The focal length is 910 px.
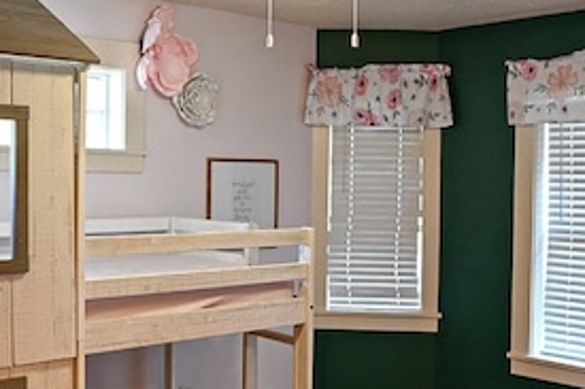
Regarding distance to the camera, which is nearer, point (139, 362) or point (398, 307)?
point (139, 362)

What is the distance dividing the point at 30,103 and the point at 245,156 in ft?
7.23

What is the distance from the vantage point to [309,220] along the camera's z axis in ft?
17.1

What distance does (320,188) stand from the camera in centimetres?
523

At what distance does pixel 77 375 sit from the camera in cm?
293

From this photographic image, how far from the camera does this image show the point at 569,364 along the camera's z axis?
4.66 m

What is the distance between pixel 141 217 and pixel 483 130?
194 cm

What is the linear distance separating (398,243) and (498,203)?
0.61 metres

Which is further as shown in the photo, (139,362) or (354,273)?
(354,273)

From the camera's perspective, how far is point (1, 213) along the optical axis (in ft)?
12.9

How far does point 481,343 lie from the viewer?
16.6ft

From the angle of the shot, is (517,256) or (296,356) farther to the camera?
(517,256)

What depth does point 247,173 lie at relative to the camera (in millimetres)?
4916

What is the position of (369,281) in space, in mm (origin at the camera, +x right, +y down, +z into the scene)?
(437, 505, 5271)

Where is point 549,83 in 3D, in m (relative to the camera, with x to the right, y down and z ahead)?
(1.28, -0.55, 4.71)

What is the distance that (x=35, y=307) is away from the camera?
2804 millimetres

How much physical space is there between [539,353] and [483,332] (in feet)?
1.10

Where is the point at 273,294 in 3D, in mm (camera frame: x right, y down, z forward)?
(-79, 403, 3653)

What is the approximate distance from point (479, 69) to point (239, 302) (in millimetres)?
2272

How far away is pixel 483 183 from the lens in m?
5.06

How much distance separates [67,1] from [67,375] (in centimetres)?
197
